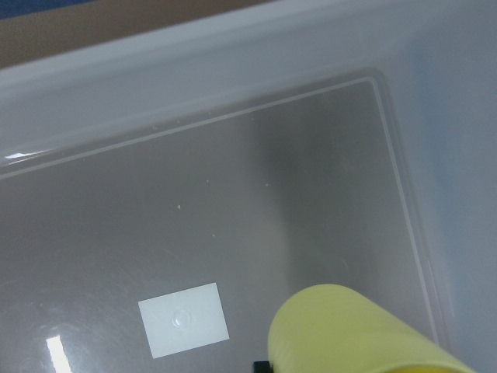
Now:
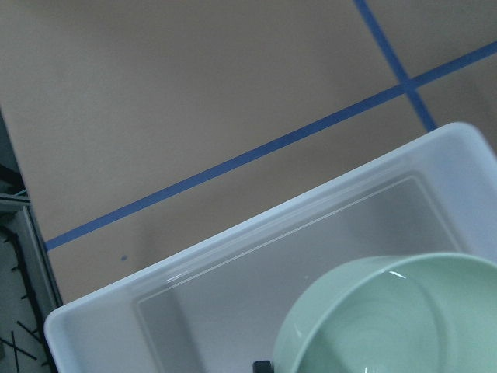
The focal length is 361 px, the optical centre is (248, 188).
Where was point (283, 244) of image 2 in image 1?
[194, 140]
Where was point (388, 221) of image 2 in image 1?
[362, 133]
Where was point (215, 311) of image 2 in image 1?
[59, 233]
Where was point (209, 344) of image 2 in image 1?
[42, 284]
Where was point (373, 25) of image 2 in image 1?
out of view
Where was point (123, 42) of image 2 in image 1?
out of view
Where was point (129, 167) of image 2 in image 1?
out of view
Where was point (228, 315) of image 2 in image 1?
[82, 242]
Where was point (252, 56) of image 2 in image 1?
out of view
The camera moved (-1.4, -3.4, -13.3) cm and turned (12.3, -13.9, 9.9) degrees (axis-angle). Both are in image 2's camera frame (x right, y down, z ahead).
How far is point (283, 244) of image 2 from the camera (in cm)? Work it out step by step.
Same point in image 1: (194, 140)
Lens distortion: small
Without the rotation = (194, 140) rotated by (-12.3, 13.9, -9.9) degrees = (281, 220)
Shift in y = 220 - 244 = -24 px
Pixels from centre = 220 - 188 = 32 px
Depth = (focal length * move down - pixels from centre * move ahead) / shift = (361 * (-3.4) - 32 * (-13.3)) / (-24) = (-1227.4 - (-425.6)) / (-24) = -801.8 / (-24) = 33.4 cm
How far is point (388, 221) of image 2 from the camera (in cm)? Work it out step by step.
Same point in image 1: (362, 133)
Lens distortion: small
Without the rotation = (362, 133) rotated by (-12.3, 13.9, -9.9) degrees = (460, 181)
Shift in x = 460 - 388 = 72 px
Pixels from centre = 460 - 248 = 212 px
Depth = (focal length * move right - pixels from centre * move ahead) / shift = (361 * (-1.4) - 212 * (-13.3)) / 72 = (-505.4 - (-2819.6)) / 72 = 2314.2 / 72 = 32.1 cm
